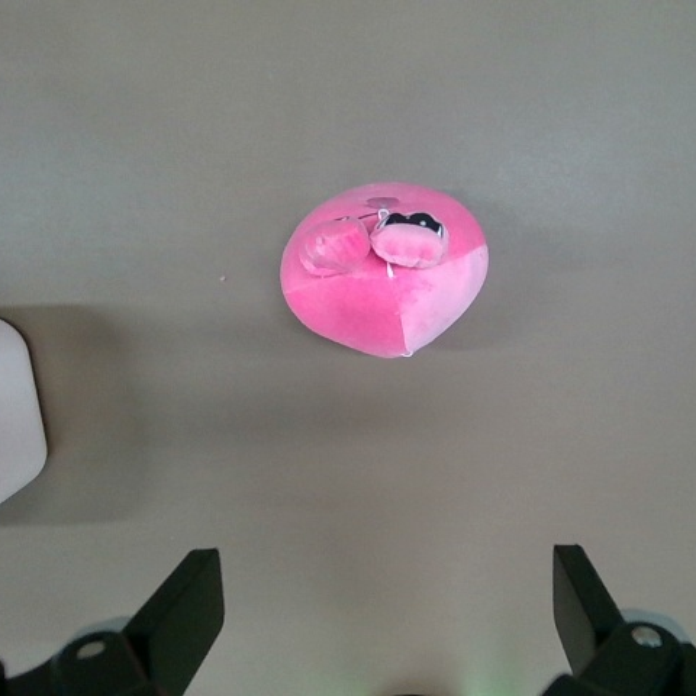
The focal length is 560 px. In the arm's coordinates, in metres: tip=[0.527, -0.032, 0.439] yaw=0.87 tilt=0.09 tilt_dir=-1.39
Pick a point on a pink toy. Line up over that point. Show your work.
Pink toy: at (384, 264)
Going straight down, the gripper lands at: (435, 329)
Offset right in the picture: about -0.033 m
Offset up in the picture: about 0.074 m
Picture right, in the arm's axes = (cos(yaw), sin(yaw)) = (cos(0.87), sin(0.87)) = (0.645, 0.764)
Picture up, in the arm's axes = (-sin(yaw), cos(yaw)) = (-0.764, 0.645)
Move = offset right * picture right + offset up * picture up = -0.033 * (0.645, 0.764) + 0.074 * (-0.764, 0.645) = (-0.078, 0.023) m
Target = tip + move = (0.527, -0.032) + (-0.078, 0.023) = (0.449, -0.009) m
Length of the move = sqrt((-0.078)^2 + 0.023^2) = 0.081 m
Lined up already (within 0.02 m)? 0.081 >= 0.02, so no
